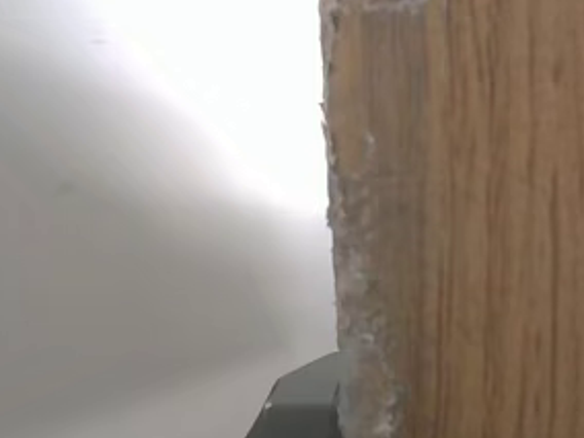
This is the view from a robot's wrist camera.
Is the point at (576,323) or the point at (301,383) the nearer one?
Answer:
point at (576,323)
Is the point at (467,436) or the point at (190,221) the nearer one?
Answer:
point at (467,436)
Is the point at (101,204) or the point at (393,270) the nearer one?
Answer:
point at (393,270)
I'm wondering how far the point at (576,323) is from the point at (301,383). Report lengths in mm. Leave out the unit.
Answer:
31
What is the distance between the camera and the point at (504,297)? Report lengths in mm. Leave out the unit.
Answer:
59
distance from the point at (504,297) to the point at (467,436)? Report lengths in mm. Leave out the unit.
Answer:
11
